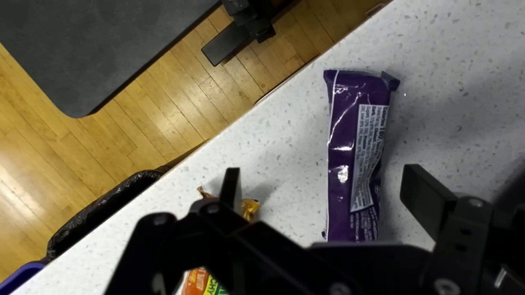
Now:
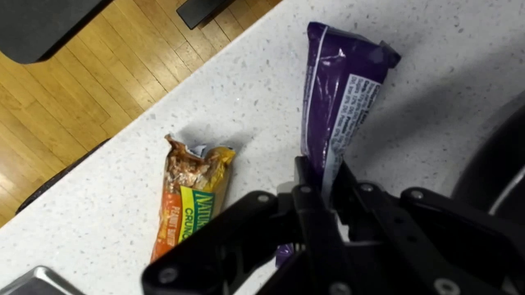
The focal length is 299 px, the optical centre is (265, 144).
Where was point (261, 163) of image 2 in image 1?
[283, 211]
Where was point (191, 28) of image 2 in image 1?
[214, 64]
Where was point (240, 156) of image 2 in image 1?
[264, 205]
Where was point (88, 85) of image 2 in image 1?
[118, 118]
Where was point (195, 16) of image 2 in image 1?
[218, 54]
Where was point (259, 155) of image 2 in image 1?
[281, 205]
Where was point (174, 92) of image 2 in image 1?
[205, 147]
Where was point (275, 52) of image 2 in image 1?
[295, 113]
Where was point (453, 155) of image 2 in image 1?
hidden
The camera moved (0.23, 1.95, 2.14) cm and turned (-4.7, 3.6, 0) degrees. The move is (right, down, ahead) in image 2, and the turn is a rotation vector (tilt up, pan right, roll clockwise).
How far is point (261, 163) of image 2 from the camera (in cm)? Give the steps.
In image 1: (283, 211)
Lens distortion: small
With the camera's turn undone = (283, 211) rotated by (4.7, -3.6, 0) degrees = (264, 186)
Parallax in y = 186 - 163 = 23 px
Pixels from centre = 186 - 144 = 42 px
Depth = (focal length * move down - pixels from centre * move ahead) / parallax = (299 * 1.95 - 42 * 2.14) / 23 = (583.05 - 89.88) / 23 = 493.17 / 23 = 21.4 cm
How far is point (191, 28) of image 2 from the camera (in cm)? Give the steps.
In image 1: (214, 64)
Lens distortion: small
With the camera's turn undone = (214, 64) rotated by (4.7, -3.6, 0) degrees = (193, 36)
Parallax in y = 36 - 28 = 8 px, too small to triangulate
Depth by eye: about 90.1 cm
